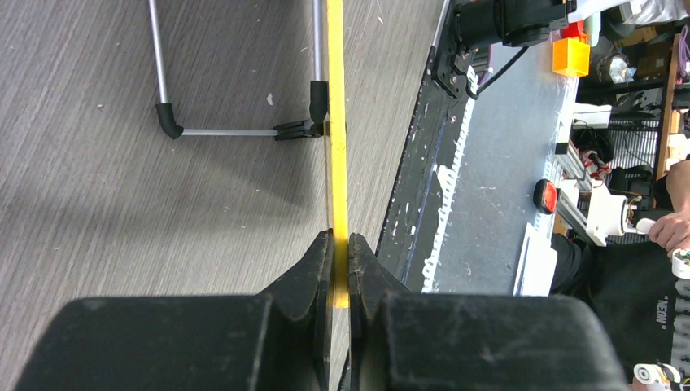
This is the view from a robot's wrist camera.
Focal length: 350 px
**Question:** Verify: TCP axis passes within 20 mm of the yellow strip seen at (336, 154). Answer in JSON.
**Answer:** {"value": false}

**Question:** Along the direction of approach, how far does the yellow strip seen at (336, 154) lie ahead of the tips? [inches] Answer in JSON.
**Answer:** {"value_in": 0.6}

